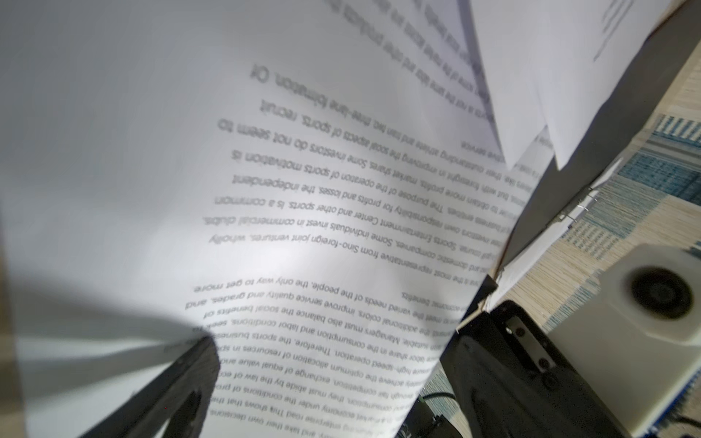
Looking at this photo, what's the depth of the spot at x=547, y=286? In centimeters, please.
68cm
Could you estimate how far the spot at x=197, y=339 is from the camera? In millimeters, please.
82mm
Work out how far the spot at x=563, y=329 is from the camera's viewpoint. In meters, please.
0.16m
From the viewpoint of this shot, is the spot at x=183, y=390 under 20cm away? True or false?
True
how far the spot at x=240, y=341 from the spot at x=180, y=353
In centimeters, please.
2cm
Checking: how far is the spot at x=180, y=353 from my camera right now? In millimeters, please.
80mm
